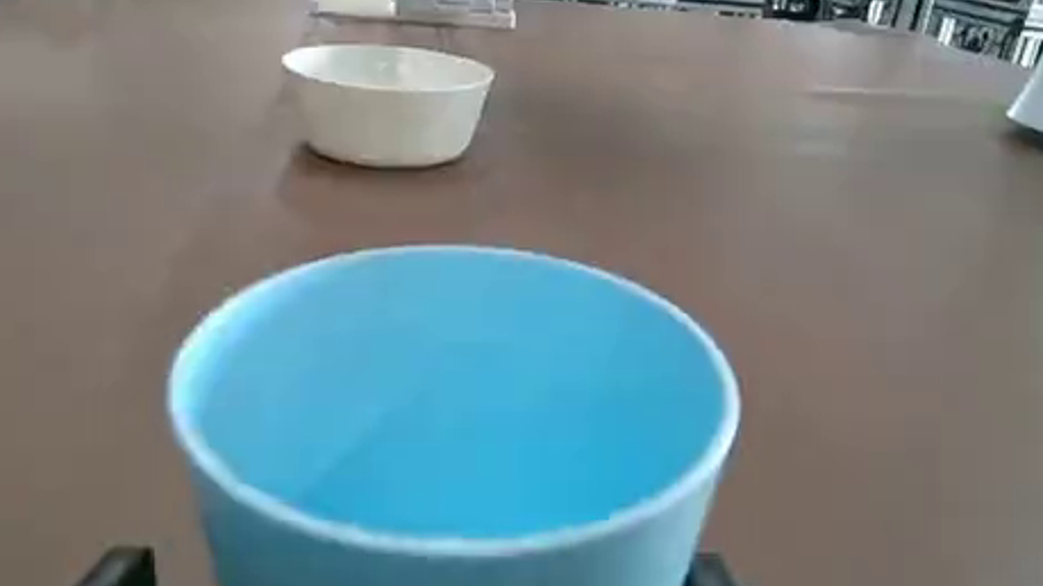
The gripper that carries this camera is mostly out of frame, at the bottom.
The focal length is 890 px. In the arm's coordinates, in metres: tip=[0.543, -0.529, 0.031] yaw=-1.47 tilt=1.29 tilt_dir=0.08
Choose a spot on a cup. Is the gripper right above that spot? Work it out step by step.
Cup: at (453, 491)
Going straight down, the gripper lands at: (420, 564)
Offset right in the picture ≈ 0.006 m
Offset up in the picture ≈ 0.005 m
Picture right, in the arm's axes = (cos(yaw), sin(yaw)) = (cos(-1.47), sin(-1.47)) = (0.101, -0.995)
Picture up, in the arm's axes = (-sin(yaw), cos(yaw)) = (0.995, 0.101)
Move = offset right × picture right + offset up × picture up = 0.006 × (0.101, -0.995) + 0.005 × (0.995, 0.101) = (0.006, -0.005) m
Target = tip + move = (0.543, -0.529) + (0.006, -0.005) = (0.549, -0.534) m
Distance to move = √(0.006² + (-0.005)²) = 0.008 m
Lined up (within 0.02 m)? 0.008 < 0.02, so yes
